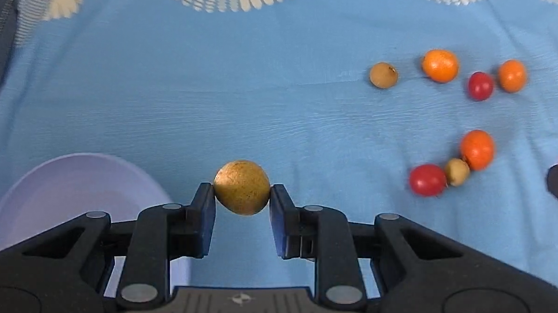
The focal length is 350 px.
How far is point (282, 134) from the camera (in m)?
0.307
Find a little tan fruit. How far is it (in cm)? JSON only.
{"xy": [456, 171], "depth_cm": 25.7}
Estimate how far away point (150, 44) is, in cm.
35.9
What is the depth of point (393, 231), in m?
0.085
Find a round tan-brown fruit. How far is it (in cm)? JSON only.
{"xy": [241, 187], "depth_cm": 13.3}
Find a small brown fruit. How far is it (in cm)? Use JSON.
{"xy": [384, 75], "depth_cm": 31.4}
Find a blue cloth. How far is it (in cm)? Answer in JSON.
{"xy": [207, 86], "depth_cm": 33.7}
